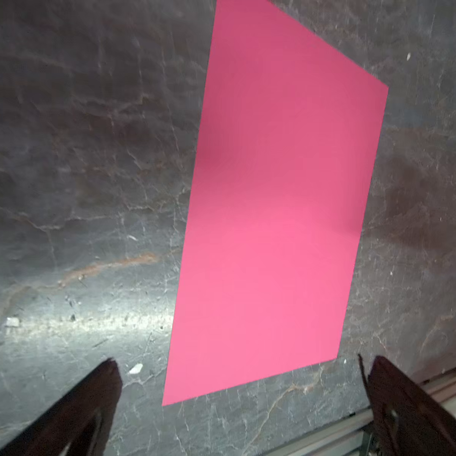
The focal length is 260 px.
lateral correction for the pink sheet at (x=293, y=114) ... 4.2 centimeters to the right
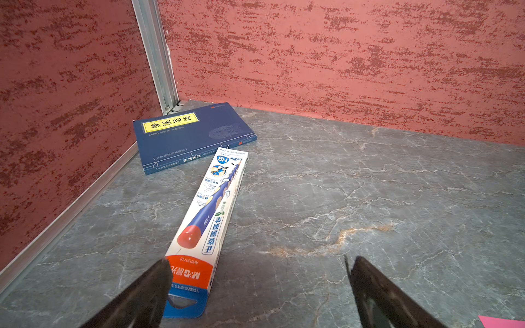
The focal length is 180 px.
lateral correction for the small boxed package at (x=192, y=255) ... 6.5 centimeters to the left
